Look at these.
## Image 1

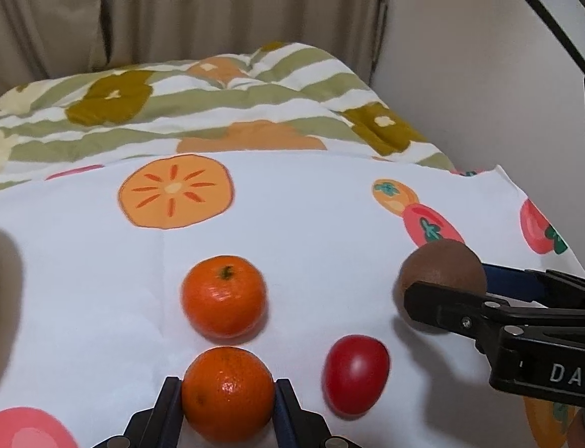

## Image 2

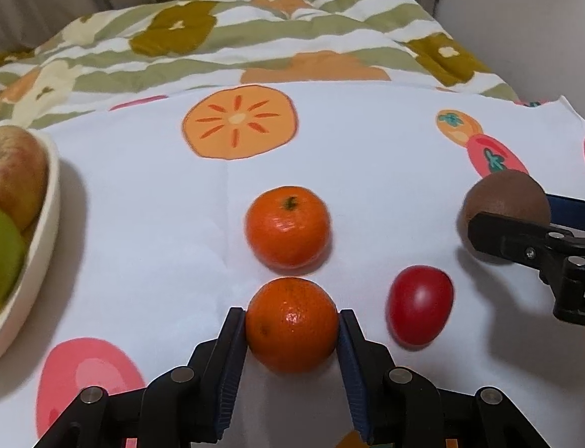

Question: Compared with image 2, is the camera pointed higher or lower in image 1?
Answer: Higher

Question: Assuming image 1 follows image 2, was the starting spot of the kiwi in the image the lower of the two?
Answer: No

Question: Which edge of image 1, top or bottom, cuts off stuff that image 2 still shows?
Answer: Bottom

